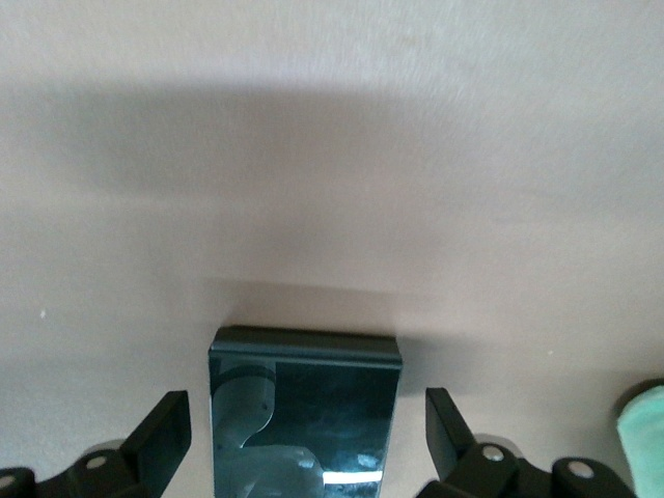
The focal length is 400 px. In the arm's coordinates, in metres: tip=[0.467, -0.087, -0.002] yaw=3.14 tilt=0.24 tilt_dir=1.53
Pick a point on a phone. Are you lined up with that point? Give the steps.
Phone: pixel (303, 416)
Spot straight below the gripper: (308, 396)
Offset right in the picture ≈ -0.001 m
Offset up in the picture ≈ 0.004 m
Picture right, in the arm's axes = (cos(yaw), sin(yaw)) = (cos(3.14), sin(3.14)) = (-1.000, 0.002)
Picture up, in the arm's axes = (-sin(yaw), cos(yaw)) = (-0.002, -1.000)
Move = offset right * picture right + offset up * picture up = -0.001 * (-1.000, 0.002) + 0.004 * (-0.002, -1.000) = (0.001, -0.004) m
Goal = tip + move = (0.467, -0.087) + (0.001, -0.004) = (0.468, -0.091) m
Length of the move = sqrt(0.001^2 + (-0.004)^2) = 0.004 m
Lined up (within 0.02 m)? 0.004 < 0.02, so yes
